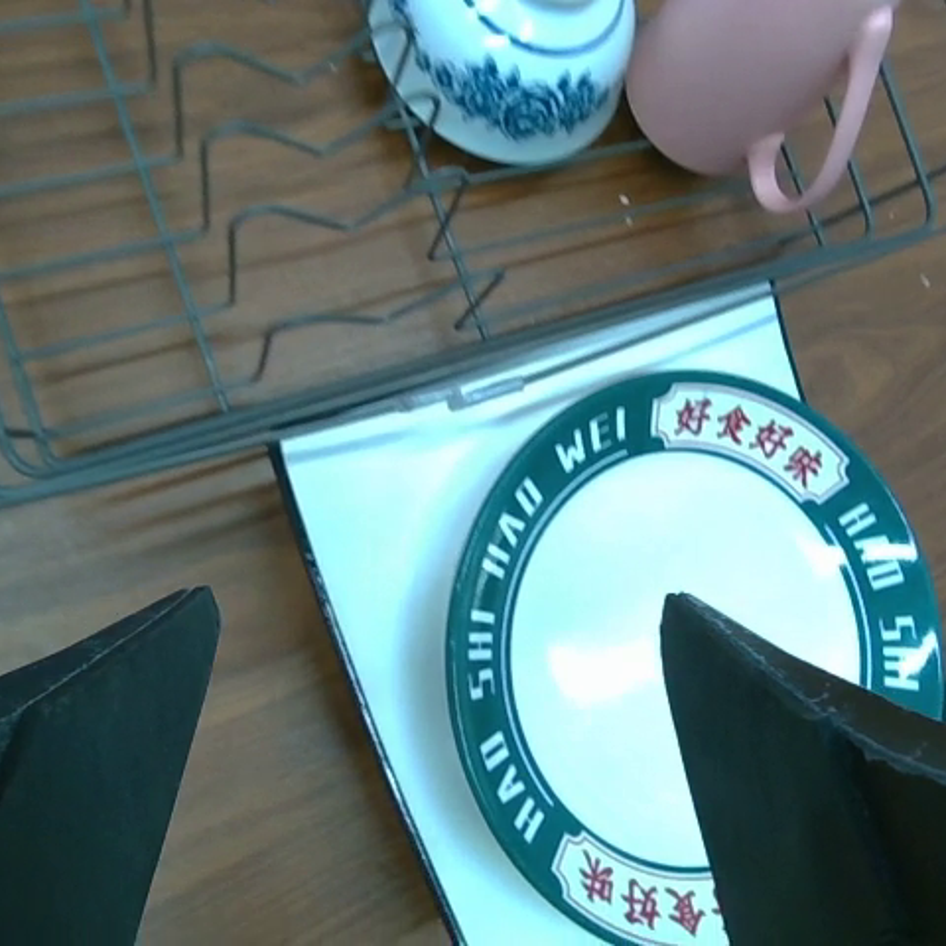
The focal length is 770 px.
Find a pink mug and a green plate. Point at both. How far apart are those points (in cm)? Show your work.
Pink mug: pixel (726, 73), depth ≈ 31.2 cm
Green plate: pixel (704, 483), depth ≈ 29.7 cm
Offset in the image plane ≈ 16.8 cm
Depth offset = 31.2 − 29.7 = 1.5 cm
Straight-line distance = √(offset in the image plane² + depth offset²) = √(16.8² + 1.5²) = 16.9 cm
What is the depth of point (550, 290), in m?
0.359
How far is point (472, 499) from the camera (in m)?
0.264
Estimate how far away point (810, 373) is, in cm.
40.2
